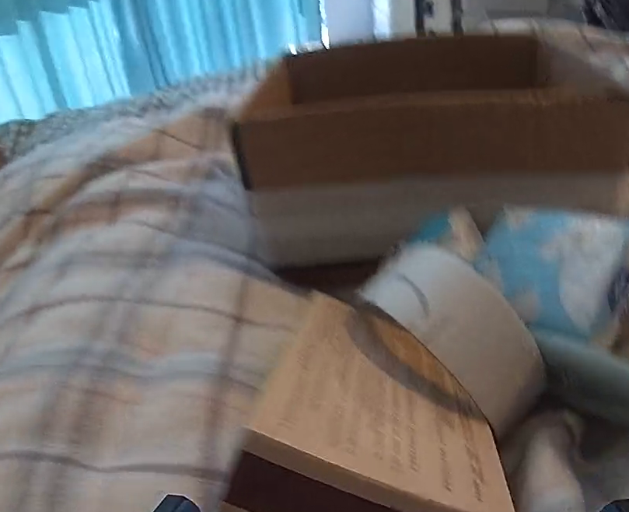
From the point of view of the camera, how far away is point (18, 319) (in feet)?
0.690

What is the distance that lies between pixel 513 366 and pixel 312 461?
78mm

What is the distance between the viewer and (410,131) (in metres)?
0.228

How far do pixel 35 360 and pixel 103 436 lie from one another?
0.200 feet

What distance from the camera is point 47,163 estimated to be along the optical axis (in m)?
0.427

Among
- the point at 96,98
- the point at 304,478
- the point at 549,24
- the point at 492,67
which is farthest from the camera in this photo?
the point at 96,98

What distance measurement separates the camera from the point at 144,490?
0.118 m

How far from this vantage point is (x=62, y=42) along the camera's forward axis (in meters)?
1.408

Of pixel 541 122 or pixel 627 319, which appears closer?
pixel 627 319

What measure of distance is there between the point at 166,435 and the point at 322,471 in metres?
0.065

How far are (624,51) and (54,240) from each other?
1.896 ft

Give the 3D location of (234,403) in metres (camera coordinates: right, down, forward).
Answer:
(-0.028, 0.049, 0.156)

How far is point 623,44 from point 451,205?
395 millimetres

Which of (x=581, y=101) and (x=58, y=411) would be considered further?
(x=581, y=101)

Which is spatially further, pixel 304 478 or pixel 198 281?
pixel 198 281

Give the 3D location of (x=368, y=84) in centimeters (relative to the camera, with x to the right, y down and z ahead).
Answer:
(4.0, -14.7, 38.6)

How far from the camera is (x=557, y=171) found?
0.230m

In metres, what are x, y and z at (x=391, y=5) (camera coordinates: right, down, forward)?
(0.259, -1.037, 1.748)

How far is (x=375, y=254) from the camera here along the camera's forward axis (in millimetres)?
268

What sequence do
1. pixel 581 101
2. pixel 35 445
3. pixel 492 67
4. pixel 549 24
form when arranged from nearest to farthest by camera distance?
pixel 35 445, pixel 581 101, pixel 492 67, pixel 549 24

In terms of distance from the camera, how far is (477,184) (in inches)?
9.39

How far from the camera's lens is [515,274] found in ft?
0.562

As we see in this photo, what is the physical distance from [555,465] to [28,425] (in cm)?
17.4
